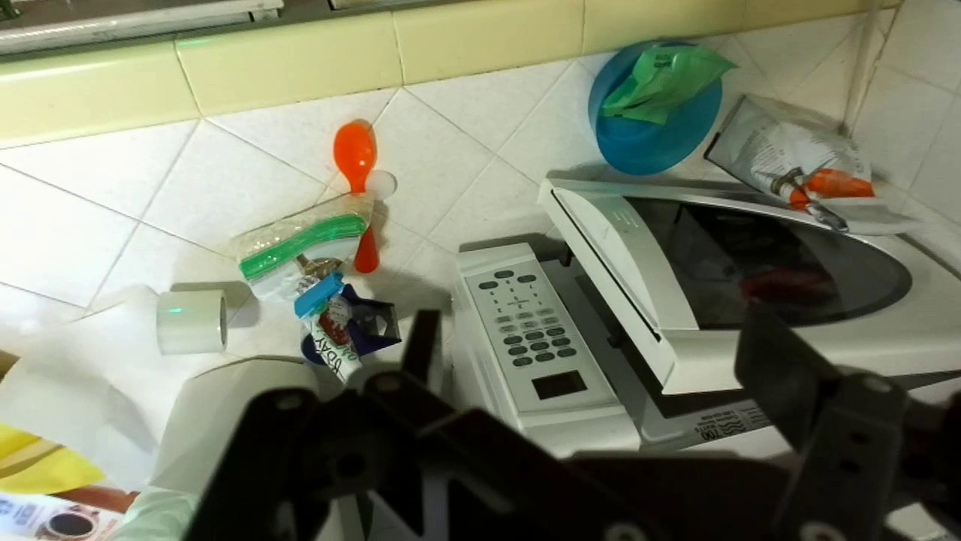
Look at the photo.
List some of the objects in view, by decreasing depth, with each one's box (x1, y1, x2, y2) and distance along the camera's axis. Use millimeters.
- blue plastic bowl: [588, 41, 722, 175], 531 mm
- clear ziplock bag: [705, 95, 917, 234], 517 mm
- paper towel roll: [156, 290, 227, 355], 476 mm
- green plastic packet: [601, 46, 737, 125], 466 mm
- clear ziplock bag: [229, 194, 374, 302], 462 mm
- orange plastic spoon: [333, 122, 379, 274], 456 mm
- white microwave oven: [539, 180, 961, 395], 449 mm

